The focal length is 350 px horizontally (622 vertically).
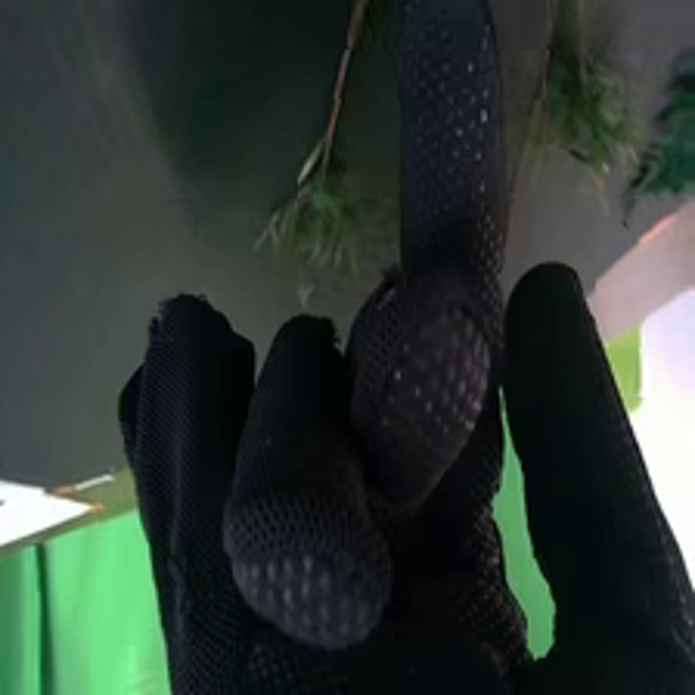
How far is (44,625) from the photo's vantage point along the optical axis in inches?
41.57

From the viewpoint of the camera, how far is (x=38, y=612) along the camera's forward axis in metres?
1.059

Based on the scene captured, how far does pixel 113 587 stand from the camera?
1080mm

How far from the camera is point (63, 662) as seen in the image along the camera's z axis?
1041mm

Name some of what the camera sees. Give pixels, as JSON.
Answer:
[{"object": "brown-stemmed sprig", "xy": [318, 193]}]

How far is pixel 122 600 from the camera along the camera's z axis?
3.528 ft

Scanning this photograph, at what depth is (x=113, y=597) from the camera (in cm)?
107.5

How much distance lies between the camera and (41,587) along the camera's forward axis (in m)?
1.074
